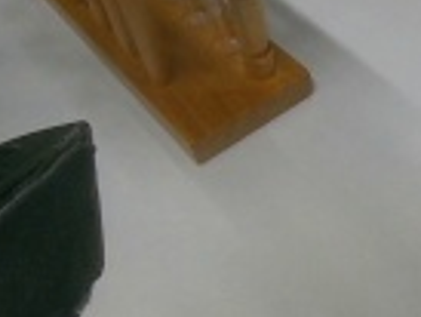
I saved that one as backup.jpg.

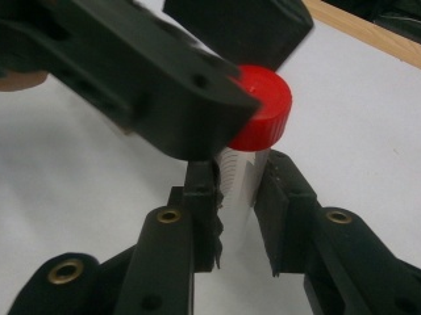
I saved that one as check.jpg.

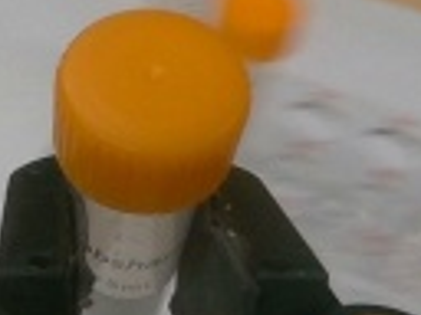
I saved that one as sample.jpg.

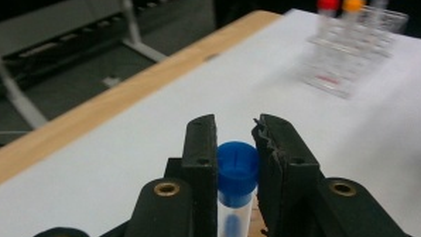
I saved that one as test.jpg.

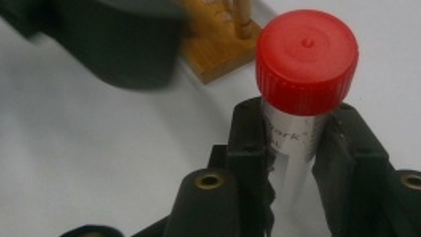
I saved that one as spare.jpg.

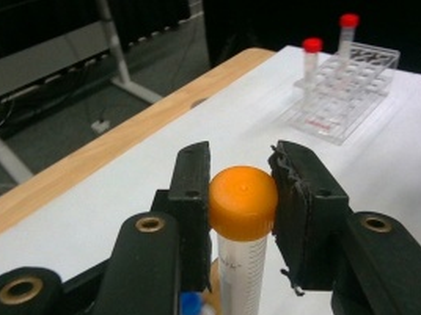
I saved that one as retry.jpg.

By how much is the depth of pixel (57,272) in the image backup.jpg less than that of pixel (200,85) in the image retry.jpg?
58.9 cm

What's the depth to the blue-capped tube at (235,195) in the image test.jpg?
roughly 9.1 cm

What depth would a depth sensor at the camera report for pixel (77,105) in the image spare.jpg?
roughly 27.6 cm

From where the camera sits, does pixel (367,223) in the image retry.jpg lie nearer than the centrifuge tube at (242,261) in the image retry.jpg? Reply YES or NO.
YES

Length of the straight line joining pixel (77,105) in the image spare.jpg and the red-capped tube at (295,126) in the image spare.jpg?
roughly 23.4 cm

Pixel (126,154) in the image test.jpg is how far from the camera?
roughly 38.8 cm

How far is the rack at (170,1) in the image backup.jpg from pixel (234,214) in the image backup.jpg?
roughly 13.8 cm

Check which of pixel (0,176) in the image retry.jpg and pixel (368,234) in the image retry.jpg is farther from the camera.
pixel (0,176) in the image retry.jpg

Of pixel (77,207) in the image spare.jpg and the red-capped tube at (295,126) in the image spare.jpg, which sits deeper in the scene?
pixel (77,207) in the image spare.jpg

